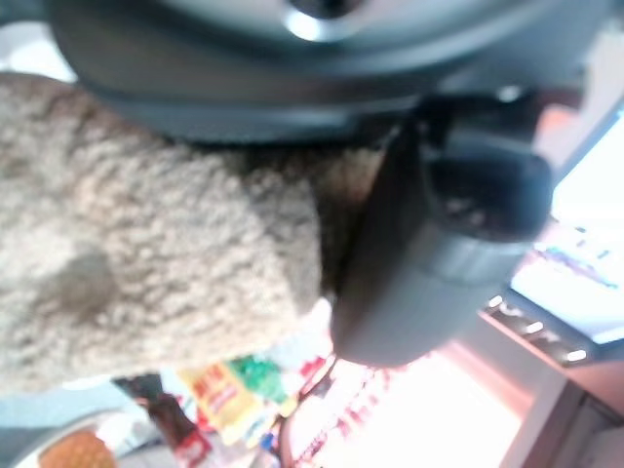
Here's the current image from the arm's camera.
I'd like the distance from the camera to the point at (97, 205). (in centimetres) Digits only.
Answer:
7.1
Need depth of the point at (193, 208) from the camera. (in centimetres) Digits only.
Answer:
7.4
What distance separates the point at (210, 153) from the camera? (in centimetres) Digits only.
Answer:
7.6
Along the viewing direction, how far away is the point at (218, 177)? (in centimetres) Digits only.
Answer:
7.6
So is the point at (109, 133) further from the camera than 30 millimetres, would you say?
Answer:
Yes.
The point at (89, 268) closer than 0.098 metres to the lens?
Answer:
Yes.
